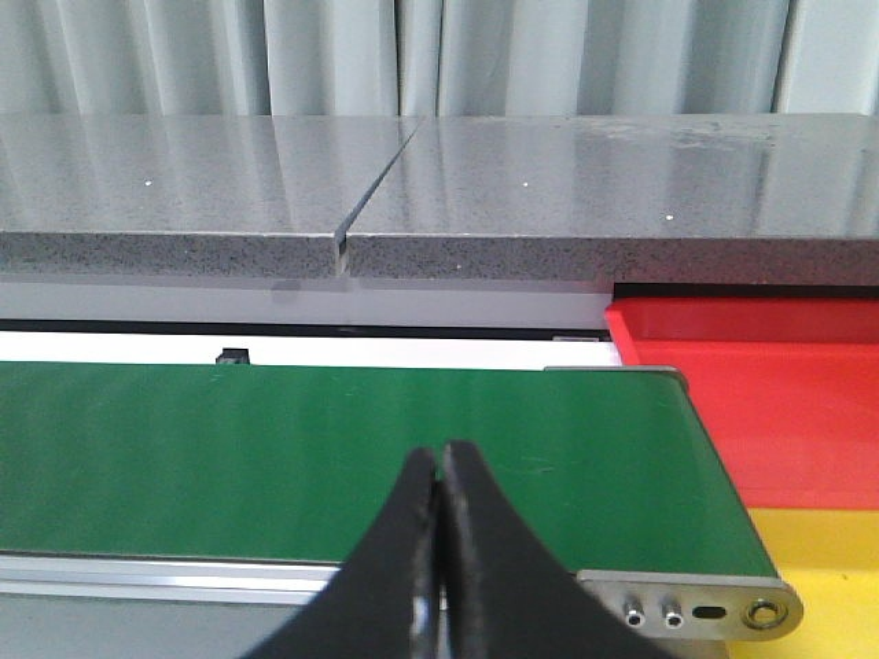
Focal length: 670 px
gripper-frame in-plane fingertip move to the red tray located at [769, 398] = right: 0.23 metres, down: 0.16 metres
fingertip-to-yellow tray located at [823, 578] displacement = right: 0.19 metres, down: 0.17 metres, forward: 0.17 metres
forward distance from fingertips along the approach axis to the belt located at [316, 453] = 0.18 metres
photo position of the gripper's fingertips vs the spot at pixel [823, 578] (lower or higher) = higher
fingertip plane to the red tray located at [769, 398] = 0.34 metres
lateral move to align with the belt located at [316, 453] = left: 0.06 metres
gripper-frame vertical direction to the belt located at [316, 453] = down
